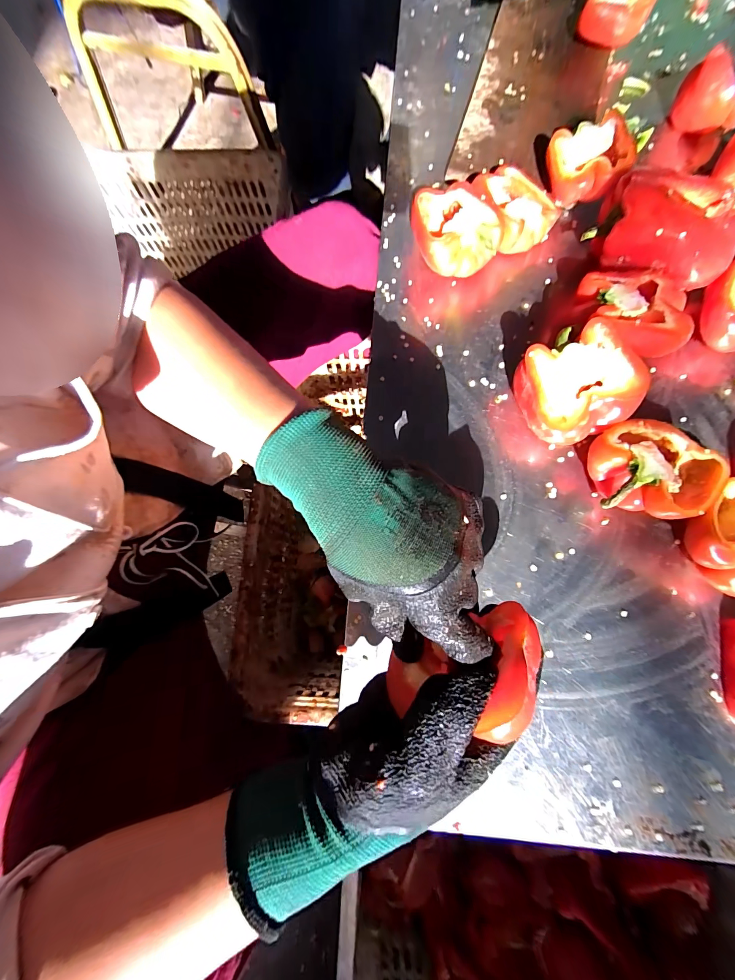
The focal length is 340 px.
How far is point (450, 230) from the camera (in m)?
0.35
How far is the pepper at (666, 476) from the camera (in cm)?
30.6
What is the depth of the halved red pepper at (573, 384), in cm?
32.4
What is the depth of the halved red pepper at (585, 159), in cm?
38.4
